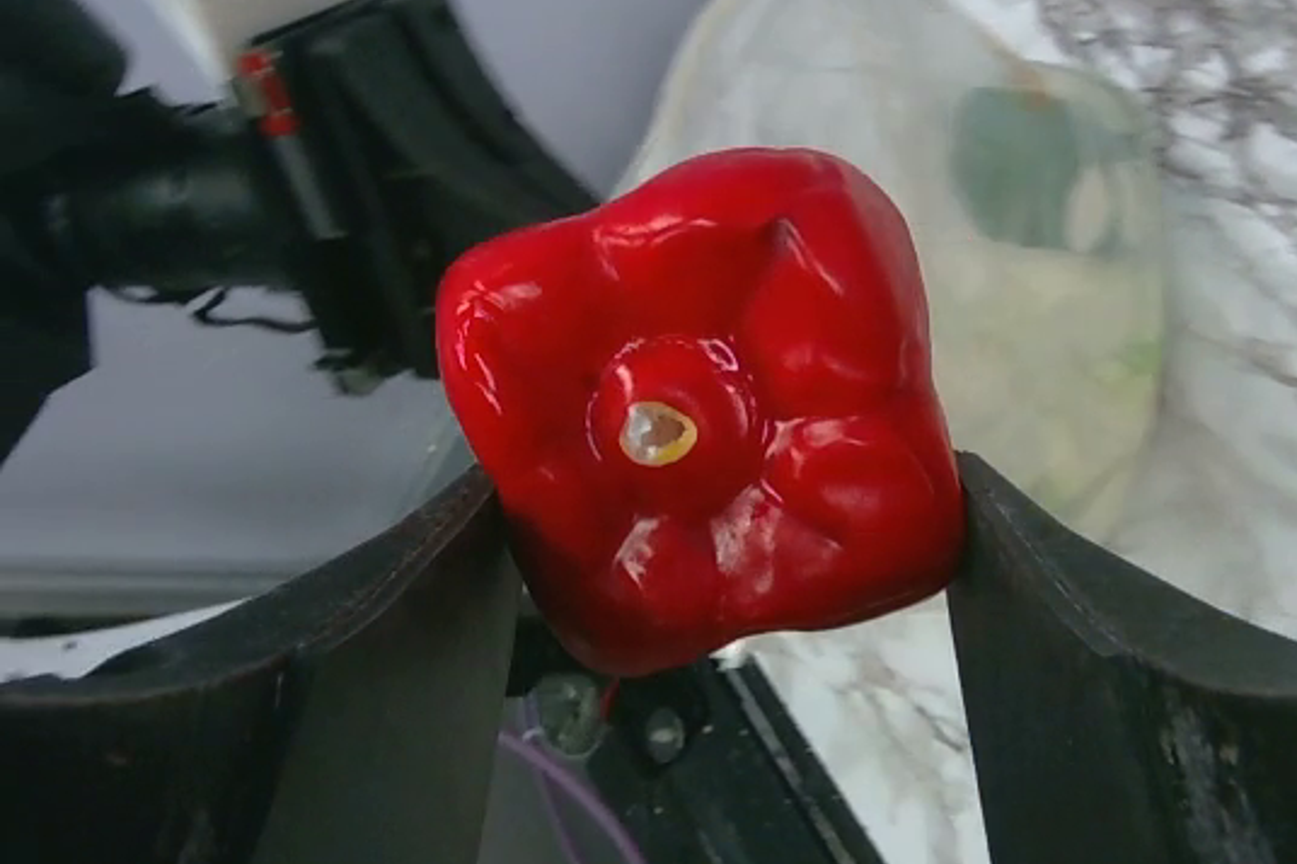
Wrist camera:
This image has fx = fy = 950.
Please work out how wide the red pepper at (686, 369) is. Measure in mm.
60
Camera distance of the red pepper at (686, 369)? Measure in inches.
4.8
